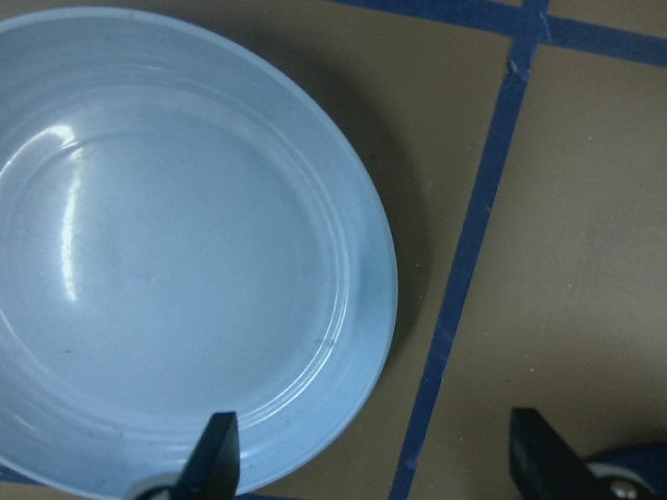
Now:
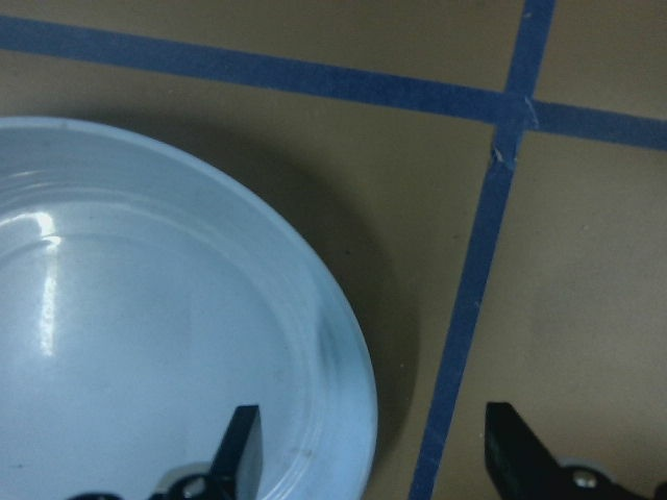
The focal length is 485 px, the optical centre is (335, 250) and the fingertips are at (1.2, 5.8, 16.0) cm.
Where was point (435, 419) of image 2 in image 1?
[445, 317]
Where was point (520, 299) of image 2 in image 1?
[526, 205]
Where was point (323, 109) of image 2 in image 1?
[357, 19]
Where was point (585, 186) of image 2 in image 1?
[590, 99]
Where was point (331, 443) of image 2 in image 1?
[353, 332]
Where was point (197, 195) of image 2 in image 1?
[245, 90]
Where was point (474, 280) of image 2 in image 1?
[486, 186]
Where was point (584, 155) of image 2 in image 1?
[590, 69]
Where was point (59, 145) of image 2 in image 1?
[123, 38]
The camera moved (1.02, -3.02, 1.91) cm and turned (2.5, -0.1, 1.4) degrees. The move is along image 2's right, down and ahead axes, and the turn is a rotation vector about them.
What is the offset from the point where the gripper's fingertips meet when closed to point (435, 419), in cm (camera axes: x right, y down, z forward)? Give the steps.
Same point in image 1: (445, 317)
Lens distortion: small
Corrected for the turn = (445, 317) rotated by (-2.5, 0.1, -1.4) degrees = (449, 336)
Disparity in y = 336 − 419 = -83 px
Pixels from centre = 336 − 250 = 86 px
Depth = (focal length × move down − pixels from centre × move ahead) / disparity = (485 × (-3.02) − 86 × 1.91) / (-83) = (-1464.7 − 164.26) / (-83) = -1628.96 / (-83) = 19.6 cm
Right of the camera = (x − centre x) × depth / focal length = (435 − 335) × 19.6 / 485 = 4.0 cm
Down from the camera = (y − centre y) × depth / focal length = (419 − 250) × 19.6 / 485 = 6.8 cm
From the fingertips = (right, down, depth) − fingertips = (4.0, 6.8, 19.6) − (1.2, 5.8, 16.0) = (2.8, 1.0, 3.6) cm
Would closing now pinch that exact spot? no
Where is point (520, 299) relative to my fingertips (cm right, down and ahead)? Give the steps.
Same point in image 1: (526, 205)
Lens distortion: small
Corrected for the turn = (526, 205) rotated by (-2.5, 0.1, -1.4) degrees = (525, 222)
Disparity in y = 222 − 299 = -77 px
Pixels from centre = 222 − 250 = -28 px
Depth = (focal length × move down − pixels from centre × move ahead) / disparity = (485 × (-3.02) − (-28) × 1.91) / (-77) = (-1464.7 − (-53.48)) / (-77) = -1411.22 / (-77) = 18.3 cm
Right of the camera = (x − centre x) × depth / focal length = (520 − 335) × 18.3 / 485 = 7.0 cm
Down from the camera = (y − centre y) × depth / focal length = (299 − 250) × 18.3 / 485 = 1.8 cm
From the fingertips = (right, down, depth) − fingertips = (7.0, 1.8, 18.3) − (1.2, 5.8, 16.0) = (5.8, -4.0, 2.3) cm
Would closing now pinch that exact spot? no
